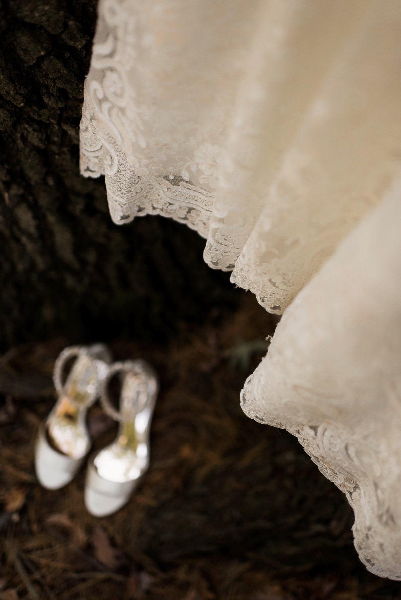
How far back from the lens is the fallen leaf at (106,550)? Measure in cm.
Around 61.0 centimeters.
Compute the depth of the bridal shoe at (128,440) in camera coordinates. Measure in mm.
Around 651 millimeters.
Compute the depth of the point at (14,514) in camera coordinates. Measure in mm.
Around 626 millimeters.
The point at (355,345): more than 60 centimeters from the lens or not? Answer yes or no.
No.
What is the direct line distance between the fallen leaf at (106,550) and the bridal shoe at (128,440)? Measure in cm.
Around 14.1 centimeters.
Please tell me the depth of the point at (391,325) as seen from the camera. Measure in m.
Around 0.305 meters.
